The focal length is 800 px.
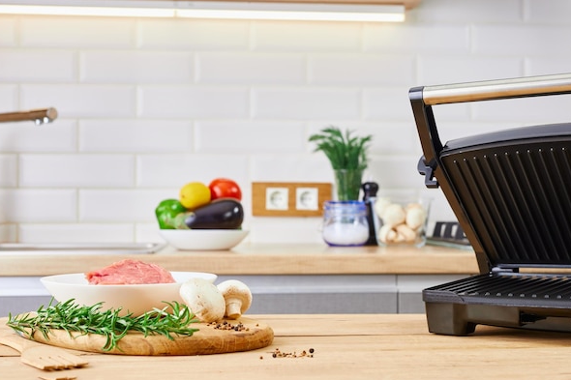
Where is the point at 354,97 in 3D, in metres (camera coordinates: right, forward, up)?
(0.23, 2.71, 0.31)

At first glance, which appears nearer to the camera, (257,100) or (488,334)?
(488,334)

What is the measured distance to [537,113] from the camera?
2.77 metres

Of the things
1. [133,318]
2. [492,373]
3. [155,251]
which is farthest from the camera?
[155,251]

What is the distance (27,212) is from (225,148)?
0.67 meters

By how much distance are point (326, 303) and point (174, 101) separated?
3.10 ft

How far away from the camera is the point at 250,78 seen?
105 inches

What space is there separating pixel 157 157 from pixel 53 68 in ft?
1.45

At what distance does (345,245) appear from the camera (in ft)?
7.95

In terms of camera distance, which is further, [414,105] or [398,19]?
[398,19]

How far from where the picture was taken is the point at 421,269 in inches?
81.9

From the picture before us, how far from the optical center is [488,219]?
1.13m

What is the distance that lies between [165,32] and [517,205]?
1.80 m

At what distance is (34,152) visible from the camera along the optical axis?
8.57 ft

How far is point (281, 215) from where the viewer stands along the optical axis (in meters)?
2.66

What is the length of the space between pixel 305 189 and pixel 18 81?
3.27ft

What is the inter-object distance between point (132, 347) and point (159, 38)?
1915 millimetres

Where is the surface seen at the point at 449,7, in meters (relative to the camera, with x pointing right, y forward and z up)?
(0.56, 2.74, 0.63)

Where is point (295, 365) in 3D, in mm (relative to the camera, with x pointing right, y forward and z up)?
(10, 823, -181)

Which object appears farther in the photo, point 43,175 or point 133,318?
point 43,175

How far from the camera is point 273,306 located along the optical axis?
2.06 metres

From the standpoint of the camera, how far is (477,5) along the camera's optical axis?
9.01 feet

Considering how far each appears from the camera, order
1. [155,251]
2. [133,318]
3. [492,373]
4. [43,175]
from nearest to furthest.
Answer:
[492,373] → [133,318] → [155,251] → [43,175]
